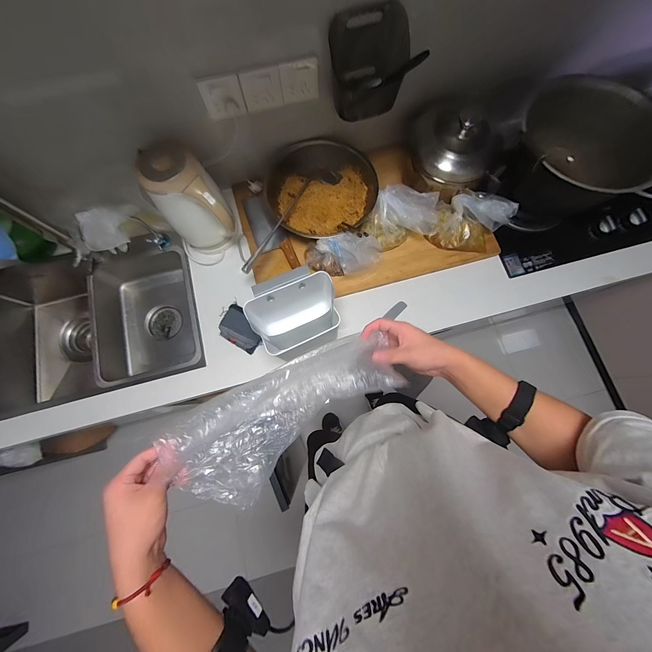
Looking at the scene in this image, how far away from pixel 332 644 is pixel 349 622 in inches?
0.71

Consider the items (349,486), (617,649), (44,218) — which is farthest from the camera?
(44,218)

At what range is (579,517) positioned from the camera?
205 millimetres

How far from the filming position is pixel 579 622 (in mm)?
153

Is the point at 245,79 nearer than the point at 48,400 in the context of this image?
Yes

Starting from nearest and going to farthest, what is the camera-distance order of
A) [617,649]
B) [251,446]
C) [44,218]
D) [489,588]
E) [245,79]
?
[617,649] → [489,588] → [251,446] → [245,79] → [44,218]

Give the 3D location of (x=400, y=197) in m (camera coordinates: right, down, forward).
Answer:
(0.198, -0.343, 0.743)

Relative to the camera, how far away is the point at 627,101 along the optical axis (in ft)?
2.212

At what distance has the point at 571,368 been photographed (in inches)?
67.41

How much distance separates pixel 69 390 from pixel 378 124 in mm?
1368

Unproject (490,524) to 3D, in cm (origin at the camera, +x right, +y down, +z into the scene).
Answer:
(13.3, 16.1, 22.6)

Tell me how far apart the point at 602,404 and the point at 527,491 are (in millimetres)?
1956

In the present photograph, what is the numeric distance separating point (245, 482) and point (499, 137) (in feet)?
3.071

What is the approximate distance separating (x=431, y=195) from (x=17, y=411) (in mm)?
1424

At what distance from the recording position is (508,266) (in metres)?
0.822

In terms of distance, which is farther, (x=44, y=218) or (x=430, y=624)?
(x=44, y=218)

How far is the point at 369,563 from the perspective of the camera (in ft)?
0.822

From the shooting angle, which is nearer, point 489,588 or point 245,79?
point 489,588

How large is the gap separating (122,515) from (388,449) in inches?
12.79

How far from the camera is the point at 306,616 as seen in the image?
23.3cm

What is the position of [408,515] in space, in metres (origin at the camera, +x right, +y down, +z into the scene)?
(0.081, 0.187, 0.276)

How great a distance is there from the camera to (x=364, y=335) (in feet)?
1.522

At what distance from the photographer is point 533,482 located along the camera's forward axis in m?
0.251
